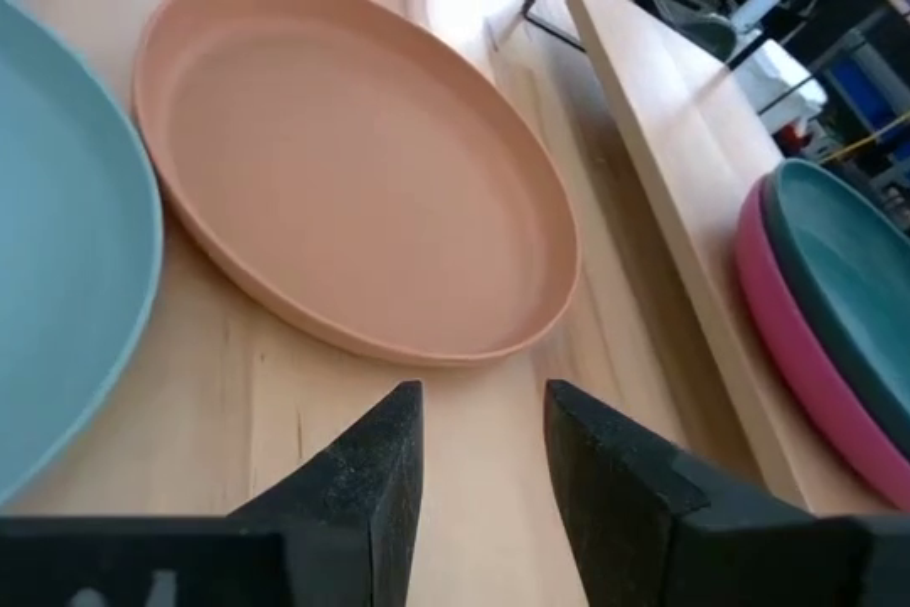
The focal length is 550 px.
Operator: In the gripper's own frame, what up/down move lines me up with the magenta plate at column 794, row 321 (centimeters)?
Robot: Down: 2.1 centimeters
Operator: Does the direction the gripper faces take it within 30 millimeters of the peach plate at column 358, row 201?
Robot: No
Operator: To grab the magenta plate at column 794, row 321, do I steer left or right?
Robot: Right
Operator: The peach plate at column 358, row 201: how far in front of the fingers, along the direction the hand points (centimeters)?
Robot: 12.4 centimeters
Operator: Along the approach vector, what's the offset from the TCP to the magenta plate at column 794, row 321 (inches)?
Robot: 3.7 inches
